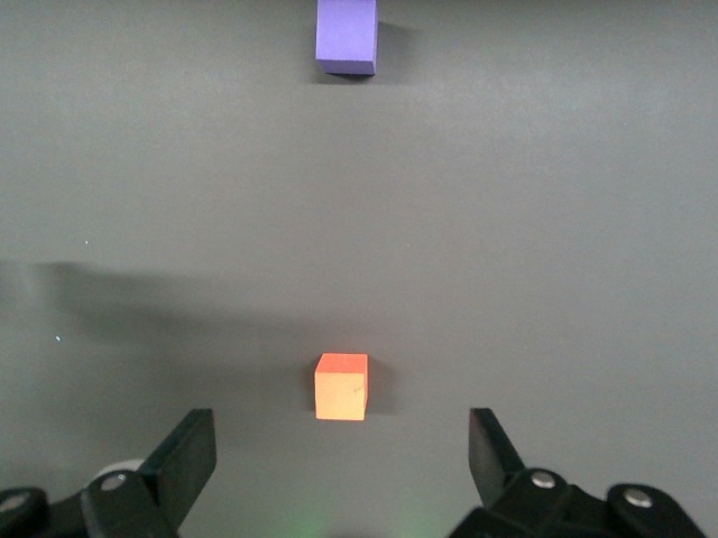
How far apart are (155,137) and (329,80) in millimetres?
229

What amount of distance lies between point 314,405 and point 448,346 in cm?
19.8

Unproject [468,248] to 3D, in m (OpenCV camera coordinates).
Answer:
(0.132, -0.028, 0.539)

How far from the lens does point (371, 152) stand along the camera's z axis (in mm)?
525

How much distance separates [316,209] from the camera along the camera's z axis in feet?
1.780

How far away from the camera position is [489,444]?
123 mm

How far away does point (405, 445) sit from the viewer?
1.955 feet

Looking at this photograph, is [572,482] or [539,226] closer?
[539,226]

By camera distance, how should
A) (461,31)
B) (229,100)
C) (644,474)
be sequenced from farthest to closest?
(644,474) → (229,100) → (461,31)

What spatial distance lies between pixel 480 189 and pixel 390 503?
1.481 ft

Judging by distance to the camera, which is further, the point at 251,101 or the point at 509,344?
the point at 509,344

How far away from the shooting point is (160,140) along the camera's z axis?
1.772 ft

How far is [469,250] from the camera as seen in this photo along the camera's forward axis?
53.9cm

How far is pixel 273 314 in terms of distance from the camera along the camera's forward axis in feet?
1.880

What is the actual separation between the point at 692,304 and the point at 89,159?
0.781 m

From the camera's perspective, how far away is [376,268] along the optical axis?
552 mm

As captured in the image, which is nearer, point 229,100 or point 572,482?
point 229,100

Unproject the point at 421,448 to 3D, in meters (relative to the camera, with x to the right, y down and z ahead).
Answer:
(0.082, 0.245, 0.595)

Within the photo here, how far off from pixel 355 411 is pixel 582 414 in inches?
11.92

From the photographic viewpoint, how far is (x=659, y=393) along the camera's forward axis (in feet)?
1.826

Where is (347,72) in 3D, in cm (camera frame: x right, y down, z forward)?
(-1.7, -22.8, 49.7)

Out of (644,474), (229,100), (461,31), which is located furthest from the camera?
(644,474)

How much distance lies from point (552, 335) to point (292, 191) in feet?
1.237
